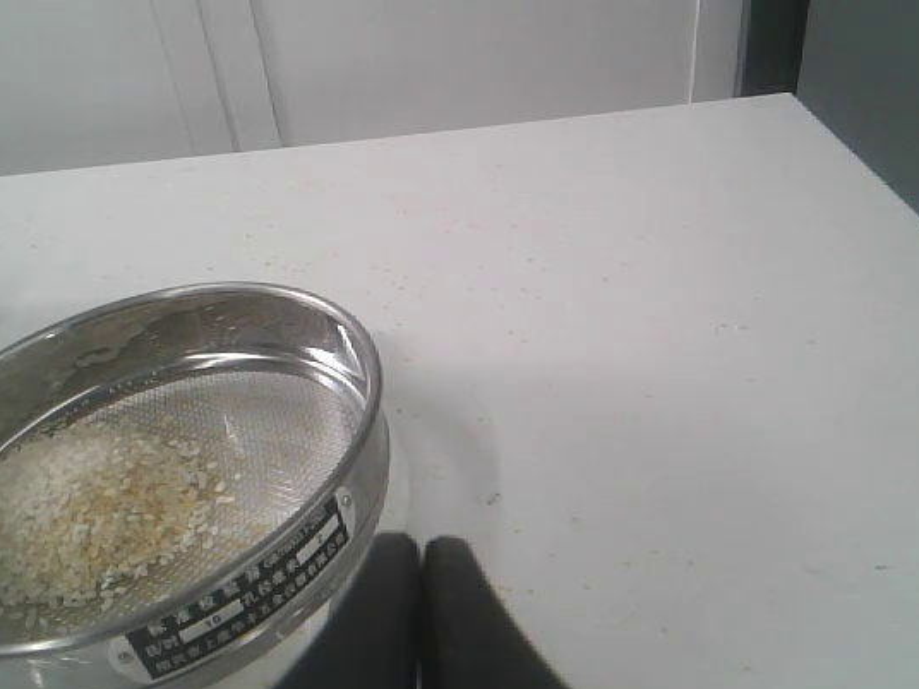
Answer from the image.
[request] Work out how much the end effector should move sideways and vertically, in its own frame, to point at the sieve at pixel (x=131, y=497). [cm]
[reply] left: 11.4 centimetres, down: 9.4 centimetres
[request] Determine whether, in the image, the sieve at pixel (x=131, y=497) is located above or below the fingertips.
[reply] above
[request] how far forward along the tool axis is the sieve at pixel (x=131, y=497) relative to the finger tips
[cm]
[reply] 20.5 centimetres
